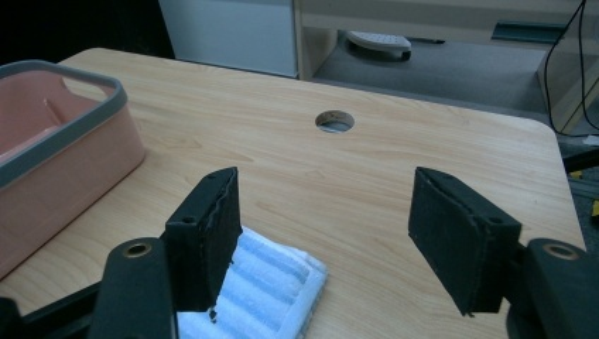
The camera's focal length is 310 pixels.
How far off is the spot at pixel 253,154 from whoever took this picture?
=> 35.3 cm
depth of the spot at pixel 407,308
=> 22.2 cm
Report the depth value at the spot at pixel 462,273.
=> 7.2 cm
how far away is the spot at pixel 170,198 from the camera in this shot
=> 31.1 cm
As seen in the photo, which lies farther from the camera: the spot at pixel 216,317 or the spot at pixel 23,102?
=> The spot at pixel 23,102
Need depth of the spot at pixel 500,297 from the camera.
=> 6.9 cm
